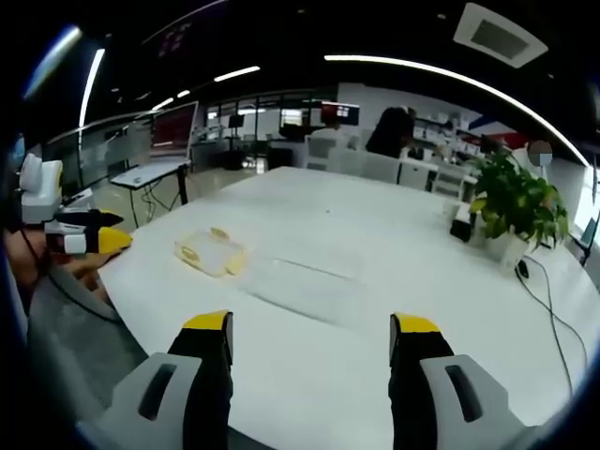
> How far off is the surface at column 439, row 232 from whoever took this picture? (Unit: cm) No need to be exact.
55 centimetres
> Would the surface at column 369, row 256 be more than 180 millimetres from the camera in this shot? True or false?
true
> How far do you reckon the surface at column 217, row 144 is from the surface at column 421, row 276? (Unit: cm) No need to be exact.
562 centimetres
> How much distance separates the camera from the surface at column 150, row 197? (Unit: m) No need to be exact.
0.85 metres
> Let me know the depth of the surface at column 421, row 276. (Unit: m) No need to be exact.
0.36 metres
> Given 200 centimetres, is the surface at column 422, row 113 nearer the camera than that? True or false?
false
